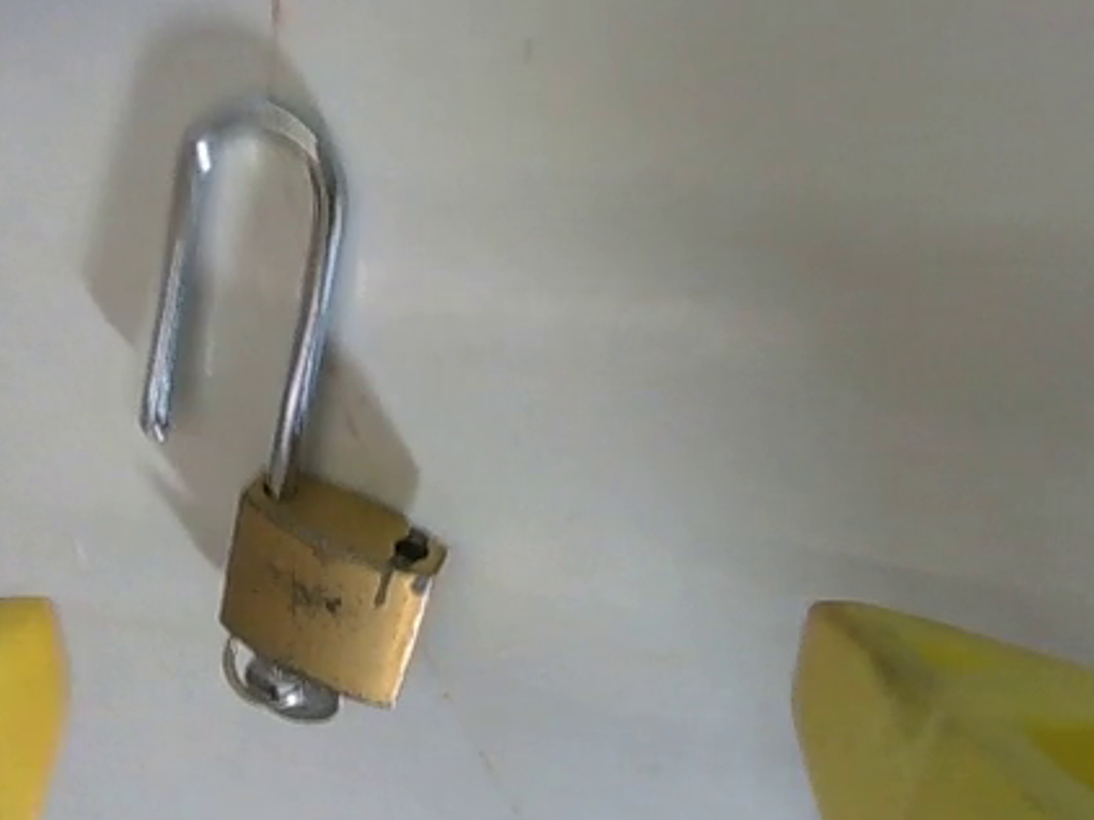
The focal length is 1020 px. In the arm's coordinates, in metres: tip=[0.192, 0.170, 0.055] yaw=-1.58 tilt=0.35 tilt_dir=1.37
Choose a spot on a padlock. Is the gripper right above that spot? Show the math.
Padlock: pixel (329, 578)
Where the gripper would land: (550, 411)
Offset right in the image ≈ -0.027 m
Offset up in the image ≈ -0.026 m
Image right, in the arm's axes = (cos(yaw), sin(yaw)) = (cos(-1.58), sin(-1.58)) = (-0.009, -1.000)
Image up, in the arm's axes = (-sin(yaw), cos(yaw)) = (1.000, -0.009)
Move = offset right × image right + offset up × image up = -0.027 × (-0.009, -1.000) + (-0.026) × (1.000, -0.009) = (-0.026, 0.027) m
Goal = tip + move = (0.192, 0.170) + (-0.026, 0.027) = (0.166, 0.197) m
Distance to move = √((-0.026)² + 0.027²) = 0.037 m
Lined up (within 0.02 m)? 0.037 ≥ 0.02, so no
